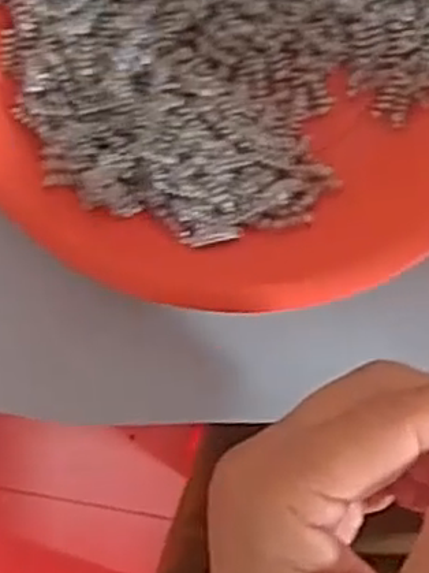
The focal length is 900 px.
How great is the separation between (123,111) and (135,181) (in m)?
0.022

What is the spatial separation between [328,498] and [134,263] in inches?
3.92

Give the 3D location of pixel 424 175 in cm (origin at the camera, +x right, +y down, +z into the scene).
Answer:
(6.6, -3.5, 28.7)

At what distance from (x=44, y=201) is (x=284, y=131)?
81mm

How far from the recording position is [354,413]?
0.223 metres

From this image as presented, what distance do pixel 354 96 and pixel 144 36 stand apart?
0.072 meters

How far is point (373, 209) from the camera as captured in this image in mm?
288

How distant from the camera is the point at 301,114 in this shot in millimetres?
296

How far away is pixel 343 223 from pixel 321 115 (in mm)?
38

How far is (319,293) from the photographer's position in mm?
279

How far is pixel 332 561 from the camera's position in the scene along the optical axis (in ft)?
0.707

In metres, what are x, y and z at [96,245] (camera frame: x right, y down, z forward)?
(-0.037, -0.013, 0.277)

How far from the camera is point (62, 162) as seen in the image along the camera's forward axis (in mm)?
278

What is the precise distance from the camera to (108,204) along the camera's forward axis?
0.919 ft

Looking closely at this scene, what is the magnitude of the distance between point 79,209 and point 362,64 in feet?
0.342

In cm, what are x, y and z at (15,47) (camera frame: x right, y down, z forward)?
(-6.4, -7.7, 28.3)

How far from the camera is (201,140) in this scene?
0.933ft

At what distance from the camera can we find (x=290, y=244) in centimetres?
28.5
